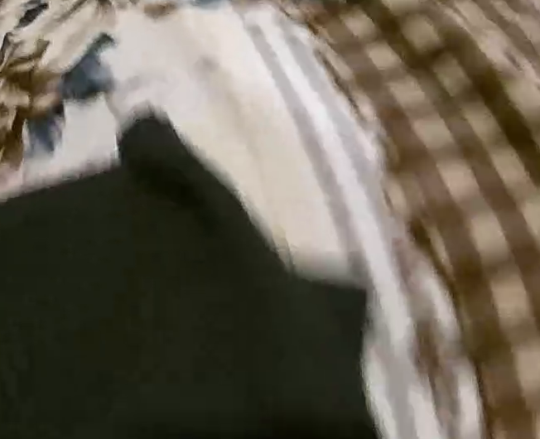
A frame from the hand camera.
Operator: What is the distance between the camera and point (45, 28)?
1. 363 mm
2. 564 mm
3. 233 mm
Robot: 1
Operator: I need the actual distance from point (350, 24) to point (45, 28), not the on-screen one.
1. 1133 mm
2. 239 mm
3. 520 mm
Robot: 2
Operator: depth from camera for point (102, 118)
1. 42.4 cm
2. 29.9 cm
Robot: 2
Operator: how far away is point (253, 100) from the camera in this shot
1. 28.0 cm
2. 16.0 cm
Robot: 1
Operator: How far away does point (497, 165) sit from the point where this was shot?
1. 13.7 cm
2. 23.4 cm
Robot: 2
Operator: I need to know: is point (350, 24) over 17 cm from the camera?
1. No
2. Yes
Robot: 2
